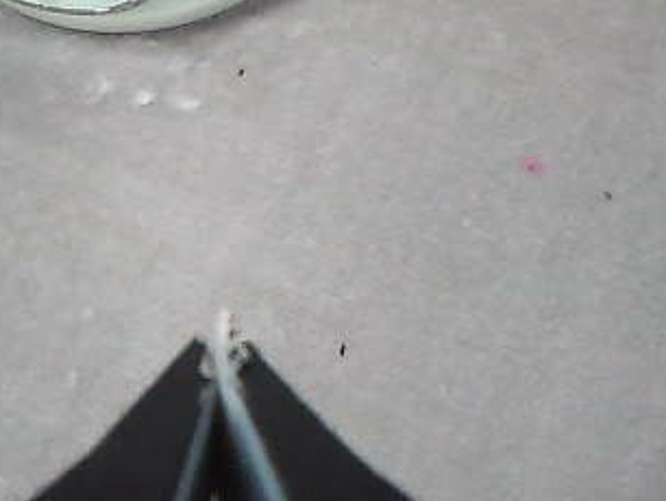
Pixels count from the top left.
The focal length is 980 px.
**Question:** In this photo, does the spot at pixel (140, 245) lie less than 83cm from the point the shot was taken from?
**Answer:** yes

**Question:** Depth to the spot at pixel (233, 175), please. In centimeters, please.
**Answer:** The depth is 49cm.

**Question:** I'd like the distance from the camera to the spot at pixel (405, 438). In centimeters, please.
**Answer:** Somewhere near 44cm.

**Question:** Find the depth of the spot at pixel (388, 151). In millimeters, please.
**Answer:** Around 497mm.

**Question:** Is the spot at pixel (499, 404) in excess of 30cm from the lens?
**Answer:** yes

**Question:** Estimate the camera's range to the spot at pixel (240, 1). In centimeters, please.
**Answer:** 54cm, roughly.

